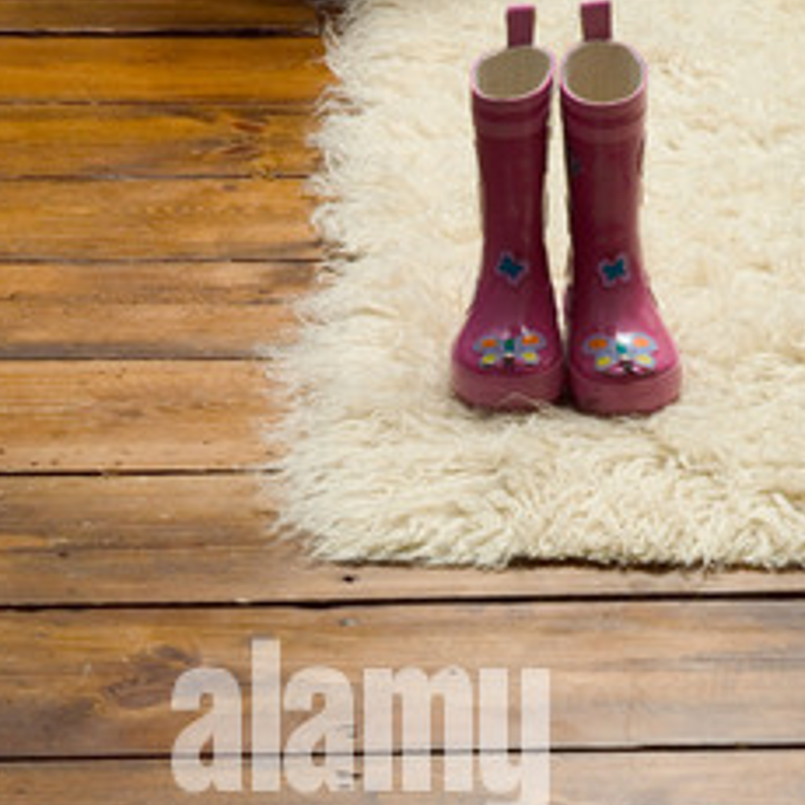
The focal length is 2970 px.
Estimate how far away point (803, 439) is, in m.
1.746
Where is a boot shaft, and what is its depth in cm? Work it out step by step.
Pixel: (603, 141)
Opposite edges: (600, 5), (610, 281)
Apparent size = √((610 − 600)² + (281 − 5)²) = 276 px
True size ≈ 16.2 cm
Depth = focal length × true size ÷ apparent size = 2970 × 16.2 ÷ 276 = 174.3 cm
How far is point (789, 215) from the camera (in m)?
1.973
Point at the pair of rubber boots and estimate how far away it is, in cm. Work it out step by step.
Pixel: (600, 232)
Opposite edges: (579, 407), (582, 5)
Apparent size = √((582 − 579)² + (407 − 5)²) = 402 px
True size ≈ 23.8 cm
Depth = focal length × true size ÷ apparent size = 2970 × 23.8 ÷ 402 = 175.8 cm
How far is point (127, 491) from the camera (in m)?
1.747
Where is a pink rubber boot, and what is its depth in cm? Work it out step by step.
Pixel: (610, 232)
Opposite edges: (593, 5), (621, 414)
Apparent size = √((621 − 593)² + (414 − 5)²) = 410 px
True size ≈ 24.2 cm
Depth = focal length × true size ÷ apparent size = 2970 × 24.2 ÷ 410 = 175.3 cm
